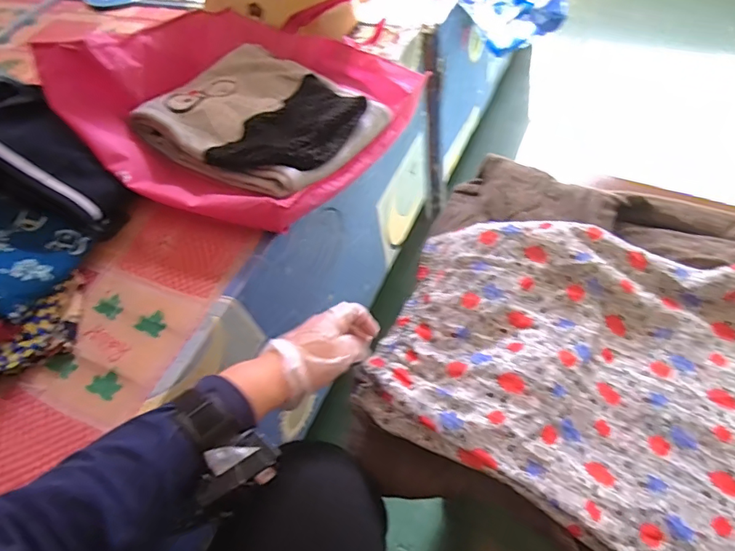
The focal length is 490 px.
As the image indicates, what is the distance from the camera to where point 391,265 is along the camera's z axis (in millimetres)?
1068

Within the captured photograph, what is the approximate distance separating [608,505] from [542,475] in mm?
66

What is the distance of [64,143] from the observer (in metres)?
0.624

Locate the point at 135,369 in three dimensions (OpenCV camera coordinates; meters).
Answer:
(-0.257, 0.104, 0.544)

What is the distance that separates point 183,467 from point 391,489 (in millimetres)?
242

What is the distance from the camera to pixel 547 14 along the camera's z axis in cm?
101.3

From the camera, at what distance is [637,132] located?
1377 mm

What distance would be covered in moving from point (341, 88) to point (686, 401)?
0.607 m

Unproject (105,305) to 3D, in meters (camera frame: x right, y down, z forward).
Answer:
(-0.313, 0.036, 0.587)

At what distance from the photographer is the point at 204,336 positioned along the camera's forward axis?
0.543m

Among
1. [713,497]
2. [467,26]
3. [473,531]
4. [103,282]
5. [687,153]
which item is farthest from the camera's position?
[687,153]

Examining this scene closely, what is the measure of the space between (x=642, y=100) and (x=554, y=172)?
0.416 meters

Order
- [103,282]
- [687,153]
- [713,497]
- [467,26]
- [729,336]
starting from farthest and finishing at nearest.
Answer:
[687,153] → [467,26] → [103,282] → [729,336] → [713,497]

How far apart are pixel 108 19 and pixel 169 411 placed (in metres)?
1.036

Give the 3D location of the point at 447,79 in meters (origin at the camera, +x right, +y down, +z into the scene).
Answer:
(0.163, -0.400, 0.999)

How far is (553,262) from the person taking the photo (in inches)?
22.09

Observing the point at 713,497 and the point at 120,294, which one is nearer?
the point at 713,497

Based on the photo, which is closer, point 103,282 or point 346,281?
point 103,282

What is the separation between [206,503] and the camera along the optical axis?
377 millimetres

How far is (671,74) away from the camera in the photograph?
1536mm

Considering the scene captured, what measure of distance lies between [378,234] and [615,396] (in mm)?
543

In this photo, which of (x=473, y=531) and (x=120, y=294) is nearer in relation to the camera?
(x=120, y=294)

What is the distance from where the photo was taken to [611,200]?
23.98 inches
